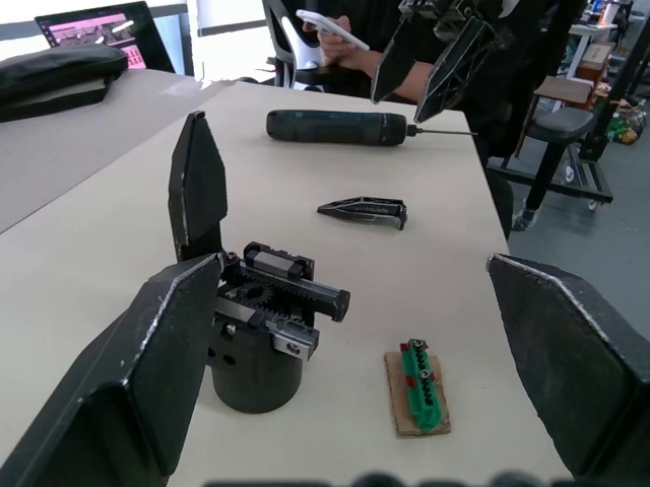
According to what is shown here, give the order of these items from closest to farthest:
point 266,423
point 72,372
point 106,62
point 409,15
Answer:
point 72,372, point 266,423, point 409,15, point 106,62

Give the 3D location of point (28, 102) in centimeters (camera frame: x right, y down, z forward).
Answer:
(-37.5, -17.5, 51.0)

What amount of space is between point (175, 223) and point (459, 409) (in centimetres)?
16.8

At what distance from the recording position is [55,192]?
14.16 inches

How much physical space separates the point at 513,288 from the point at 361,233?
246 mm

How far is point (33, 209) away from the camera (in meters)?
0.334

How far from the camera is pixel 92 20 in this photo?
838 millimetres

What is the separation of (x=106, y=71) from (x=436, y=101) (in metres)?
0.562

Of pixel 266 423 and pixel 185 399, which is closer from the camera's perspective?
pixel 185 399

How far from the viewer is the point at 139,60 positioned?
3.138 ft

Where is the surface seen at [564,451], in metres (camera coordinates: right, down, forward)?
(0.044, 0.038, 0.072)

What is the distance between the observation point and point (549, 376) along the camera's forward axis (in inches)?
2.99

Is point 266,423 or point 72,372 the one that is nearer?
point 72,372

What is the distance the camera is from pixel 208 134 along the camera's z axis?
153 mm

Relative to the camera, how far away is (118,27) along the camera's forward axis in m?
0.895

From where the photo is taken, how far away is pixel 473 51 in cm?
25.9

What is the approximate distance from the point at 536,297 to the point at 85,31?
1.016 m

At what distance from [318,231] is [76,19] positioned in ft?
2.656

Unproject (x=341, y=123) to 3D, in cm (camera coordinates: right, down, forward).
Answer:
(2.1, -13.8, 47.5)

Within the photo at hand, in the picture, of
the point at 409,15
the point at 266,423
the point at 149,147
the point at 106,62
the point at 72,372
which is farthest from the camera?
the point at 106,62

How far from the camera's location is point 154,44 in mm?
1004

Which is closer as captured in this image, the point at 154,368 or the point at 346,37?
the point at 154,368
